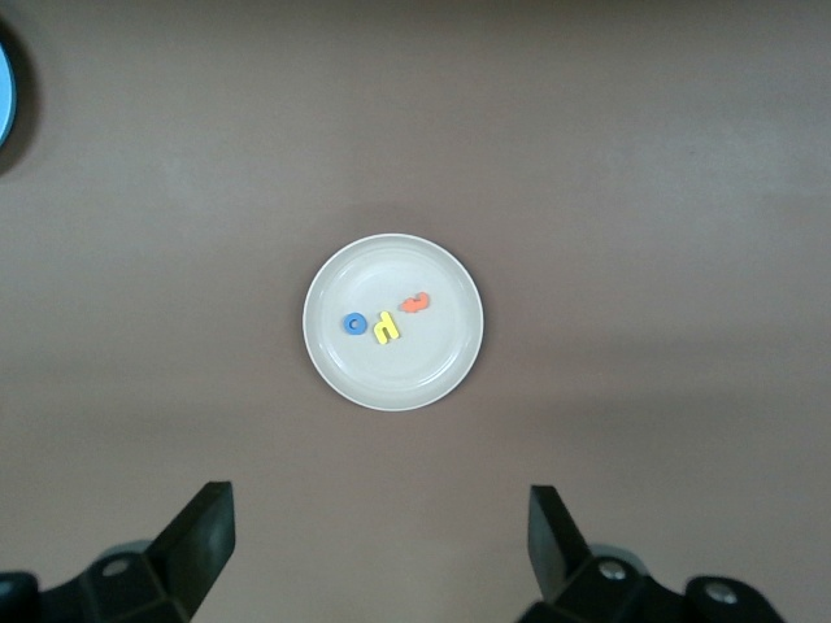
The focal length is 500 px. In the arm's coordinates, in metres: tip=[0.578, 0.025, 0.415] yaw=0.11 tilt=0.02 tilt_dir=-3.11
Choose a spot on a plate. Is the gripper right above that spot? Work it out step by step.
Plate: pixel (394, 318)
Where the gripper would land: (413, 324)
Gap right in the picture ≈ -0.022 m
Gap up in the picture ≈ 0.007 m
Picture right, in the arm's axes = (cos(yaw), sin(yaw)) = (cos(0.11), sin(0.11)) = (0.994, 0.110)
Picture up, in the arm's axes = (-sin(yaw), cos(yaw)) = (-0.110, 0.994)
Move = gap right × picture right + gap up × picture up = -0.022 × (0.994, 0.110) + 0.007 × (-0.110, 0.994) = (-0.023, 0.005) m
New position = tip + move = (0.578, 0.025) + (-0.023, 0.005) = (0.555, 0.030) m
Distance to move = √((-0.023)² + 0.005²) = 0.024 m
Lined up (within 0.02 m)? 0.024 ≥ 0.02, so no
